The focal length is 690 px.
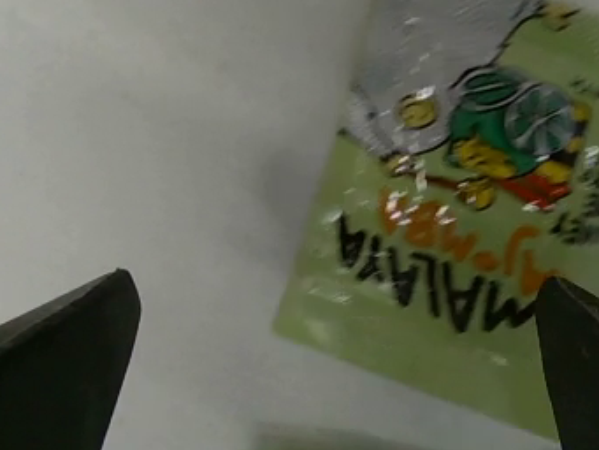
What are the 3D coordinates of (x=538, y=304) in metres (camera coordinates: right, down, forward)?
(0.058, 0.019, 0.162)

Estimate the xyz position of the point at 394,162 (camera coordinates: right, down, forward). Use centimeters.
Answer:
(2.4, -1.6, 17.5)

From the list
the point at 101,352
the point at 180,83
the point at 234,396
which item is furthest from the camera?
the point at 234,396

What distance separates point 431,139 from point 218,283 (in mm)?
78

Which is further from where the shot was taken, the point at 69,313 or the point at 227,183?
the point at 227,183

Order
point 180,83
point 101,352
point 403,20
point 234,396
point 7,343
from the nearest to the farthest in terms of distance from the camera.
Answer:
1. point 7,343
2. point 101,352
3. point 403,20
4. point 180,83
5. point 234,396

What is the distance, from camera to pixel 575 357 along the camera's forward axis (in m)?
0.12

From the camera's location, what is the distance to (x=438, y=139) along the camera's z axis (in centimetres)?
16.8

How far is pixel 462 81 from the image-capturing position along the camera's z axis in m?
0.16

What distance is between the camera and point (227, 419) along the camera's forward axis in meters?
0.22

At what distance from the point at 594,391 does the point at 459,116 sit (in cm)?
7.7

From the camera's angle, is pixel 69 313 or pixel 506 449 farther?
pixel 506 449

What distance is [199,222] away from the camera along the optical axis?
0.20m

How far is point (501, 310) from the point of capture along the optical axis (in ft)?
0.57

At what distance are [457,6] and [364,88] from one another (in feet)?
0.10

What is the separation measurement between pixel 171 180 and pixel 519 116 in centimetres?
9.8

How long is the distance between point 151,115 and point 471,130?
8.9cm

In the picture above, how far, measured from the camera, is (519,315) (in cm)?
17.2

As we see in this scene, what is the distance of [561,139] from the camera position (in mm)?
155

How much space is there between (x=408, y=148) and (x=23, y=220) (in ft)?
0.40

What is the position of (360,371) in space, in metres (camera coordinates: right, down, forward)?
(0.018, 0.043, 0.202)

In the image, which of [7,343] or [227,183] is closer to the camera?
[7,343]

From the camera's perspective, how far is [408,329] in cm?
18.6
